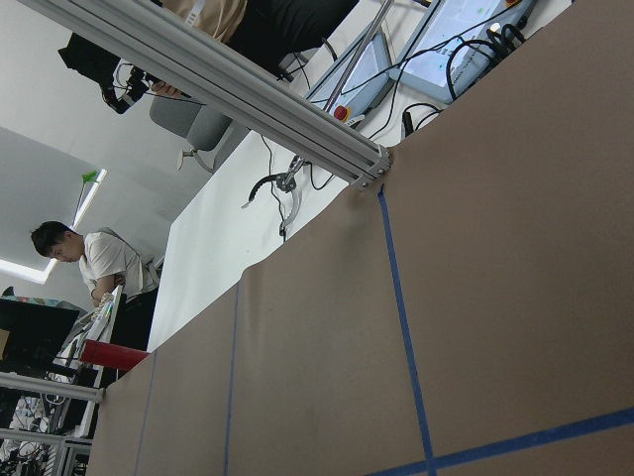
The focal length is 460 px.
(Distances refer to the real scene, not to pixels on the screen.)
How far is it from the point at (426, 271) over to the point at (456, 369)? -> around 4.6 in
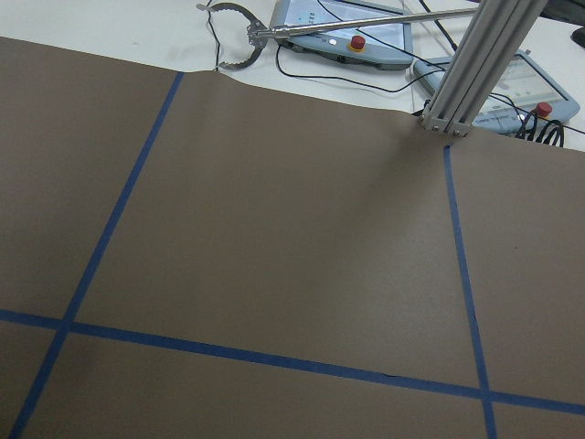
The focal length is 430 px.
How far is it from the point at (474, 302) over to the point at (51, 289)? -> around 17.1 in
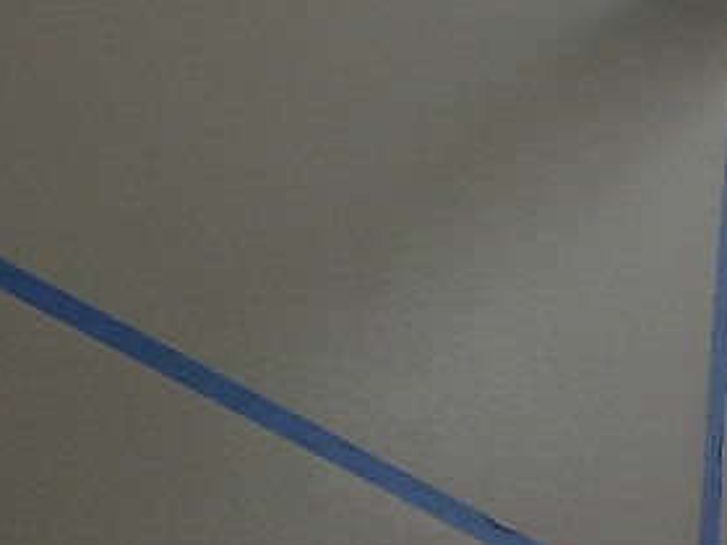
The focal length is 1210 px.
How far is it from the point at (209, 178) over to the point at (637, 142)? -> around 9.1 in
